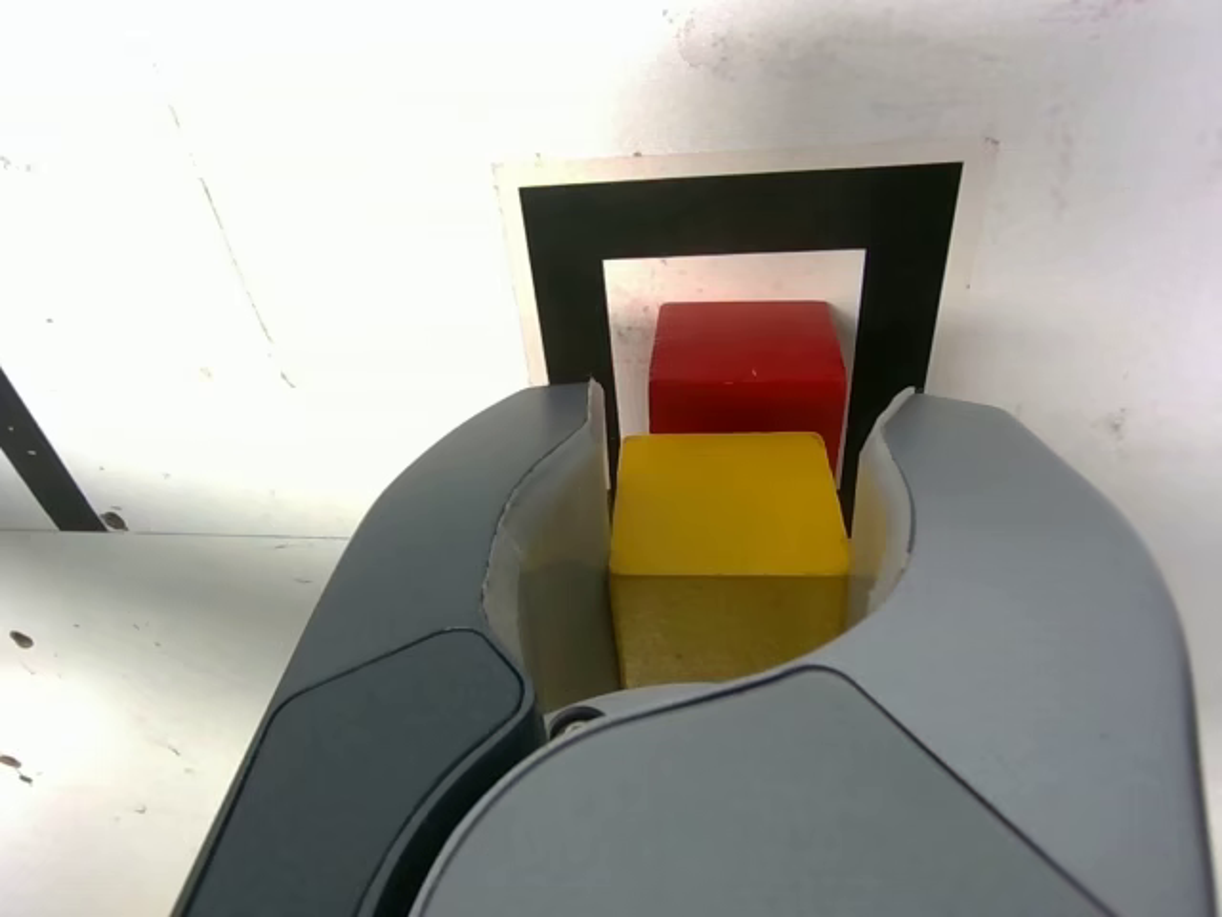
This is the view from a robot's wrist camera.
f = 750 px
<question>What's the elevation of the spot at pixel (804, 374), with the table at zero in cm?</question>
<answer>3.7</answer>
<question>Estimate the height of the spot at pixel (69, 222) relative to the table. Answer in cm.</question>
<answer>0.0</answer>
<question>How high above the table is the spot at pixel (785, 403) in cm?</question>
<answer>4.0</answer>
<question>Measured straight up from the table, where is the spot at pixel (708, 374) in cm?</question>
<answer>3.6</answer>
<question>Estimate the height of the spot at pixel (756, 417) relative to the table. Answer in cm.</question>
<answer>4.0</answer>
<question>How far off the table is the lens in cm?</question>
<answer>17.3</answer>
